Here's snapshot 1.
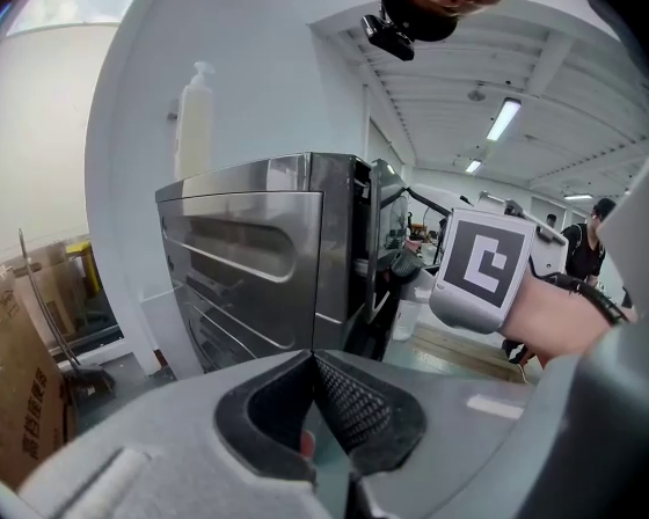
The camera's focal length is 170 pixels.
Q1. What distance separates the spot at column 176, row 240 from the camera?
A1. Maybe 275 mm.

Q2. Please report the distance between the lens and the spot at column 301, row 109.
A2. Around 999 mm.

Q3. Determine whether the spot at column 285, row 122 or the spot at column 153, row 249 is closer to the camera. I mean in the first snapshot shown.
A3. Pretty sure it's the spot at column 153, row 249.

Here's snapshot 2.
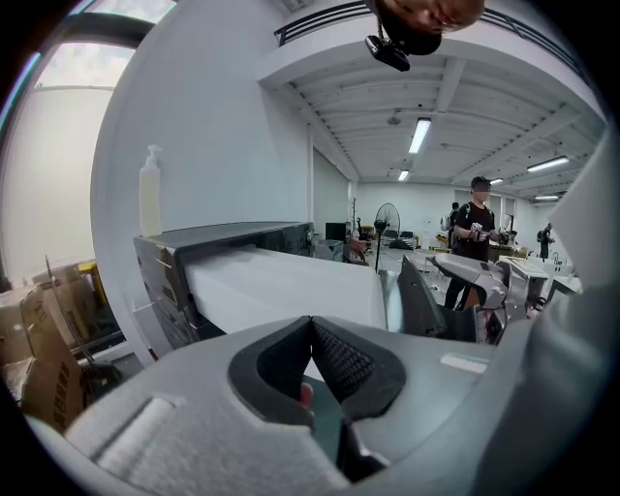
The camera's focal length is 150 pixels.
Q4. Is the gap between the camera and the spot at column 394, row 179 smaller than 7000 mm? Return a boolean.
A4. true

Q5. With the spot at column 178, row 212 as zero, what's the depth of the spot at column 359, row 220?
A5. Around 4400 mm deeper.

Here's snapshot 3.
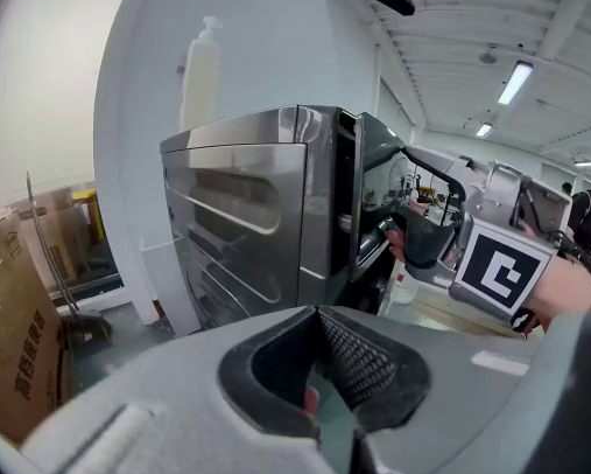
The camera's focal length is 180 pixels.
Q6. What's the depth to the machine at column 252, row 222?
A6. It's 183 mm away.

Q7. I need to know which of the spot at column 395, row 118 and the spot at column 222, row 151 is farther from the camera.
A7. The spot at column 395, row 118 is deeper.

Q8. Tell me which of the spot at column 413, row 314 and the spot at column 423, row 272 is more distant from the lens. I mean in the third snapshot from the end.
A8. The more distant is the spot at column 413, row 314.

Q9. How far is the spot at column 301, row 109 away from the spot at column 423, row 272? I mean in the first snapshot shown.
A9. They're about 1383 mm apart.

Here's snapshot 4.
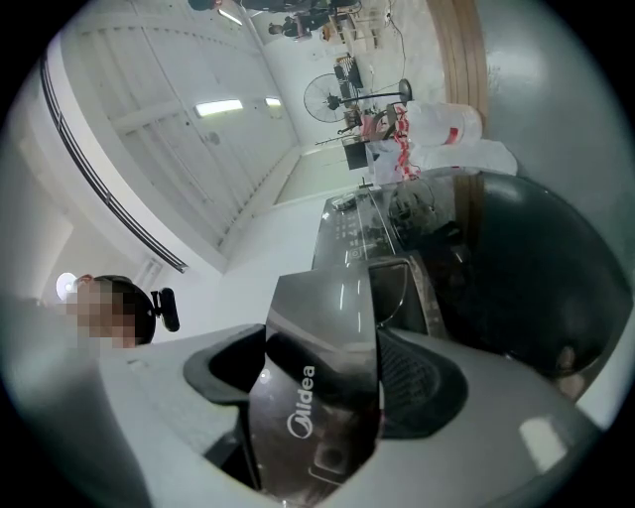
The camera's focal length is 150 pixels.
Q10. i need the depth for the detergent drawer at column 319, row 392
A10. Close to 64 mm.

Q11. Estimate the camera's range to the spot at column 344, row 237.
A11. The depth is 271 mm.

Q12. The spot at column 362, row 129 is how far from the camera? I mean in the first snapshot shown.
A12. Roughly 1795 mm from the viewpoint.

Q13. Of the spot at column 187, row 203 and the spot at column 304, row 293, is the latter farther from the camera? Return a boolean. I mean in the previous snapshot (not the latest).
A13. false

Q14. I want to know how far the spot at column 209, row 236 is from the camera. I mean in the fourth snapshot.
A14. I'd estimate 1713 mm.

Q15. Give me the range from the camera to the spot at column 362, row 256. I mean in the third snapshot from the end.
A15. 2435 mm.

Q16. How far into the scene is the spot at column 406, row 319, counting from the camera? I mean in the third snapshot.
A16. Approximately 999 mm.

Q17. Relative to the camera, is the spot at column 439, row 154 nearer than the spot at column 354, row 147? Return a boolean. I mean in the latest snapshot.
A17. true

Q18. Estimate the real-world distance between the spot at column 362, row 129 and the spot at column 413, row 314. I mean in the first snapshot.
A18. Roughly 2033 mm.

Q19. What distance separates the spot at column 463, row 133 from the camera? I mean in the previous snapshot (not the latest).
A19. It's about 3186 mm away.

